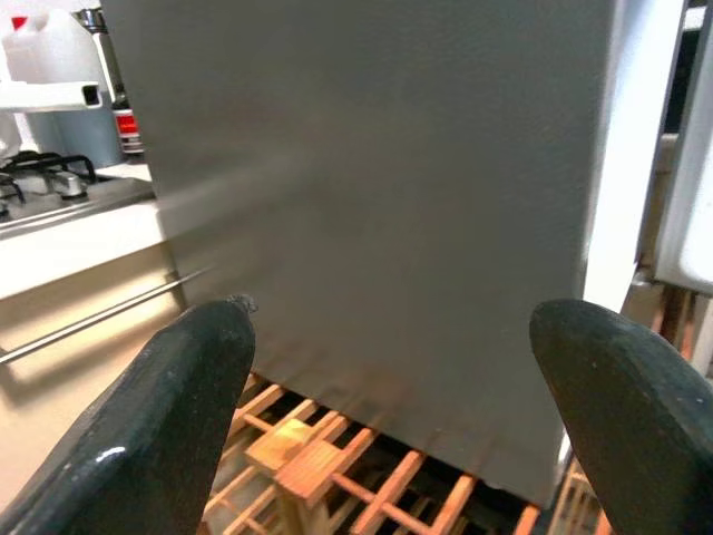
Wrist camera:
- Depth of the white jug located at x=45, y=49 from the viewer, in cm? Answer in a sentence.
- From the lens, the white jug located at x=45, y=49 is about 74.5 cm away.
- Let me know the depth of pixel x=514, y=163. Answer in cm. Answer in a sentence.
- From where the picture was taken, pixel x=514, y=163 is about 23.4 cm away.
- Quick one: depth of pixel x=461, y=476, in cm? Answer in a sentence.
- Pixel x=461, y=476 sits 36.3 cm from the camera.
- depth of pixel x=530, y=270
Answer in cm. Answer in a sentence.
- The distance between the lens and pixel x=530, y=270 is 25.2 cm.
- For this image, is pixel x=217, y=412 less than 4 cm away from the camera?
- no
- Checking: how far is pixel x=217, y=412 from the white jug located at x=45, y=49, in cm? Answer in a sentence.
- The real-world distance between pixel x=217, y=412 and the white jug located at x=45, y=49 is approximately 91.0 cm.
